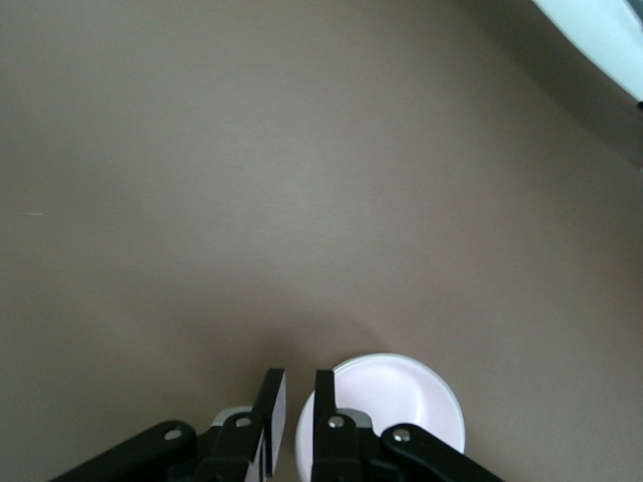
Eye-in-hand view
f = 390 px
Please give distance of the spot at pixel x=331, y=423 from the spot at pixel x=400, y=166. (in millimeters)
roughly 238 mm
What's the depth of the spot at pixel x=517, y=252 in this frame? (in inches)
roughly 12.5 in
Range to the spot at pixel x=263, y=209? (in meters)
roughly 0.301 m
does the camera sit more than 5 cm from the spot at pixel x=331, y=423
yes
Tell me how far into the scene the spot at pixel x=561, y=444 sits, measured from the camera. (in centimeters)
roughly 31.2 cm
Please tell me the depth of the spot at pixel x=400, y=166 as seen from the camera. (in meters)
roughly 0.314 m
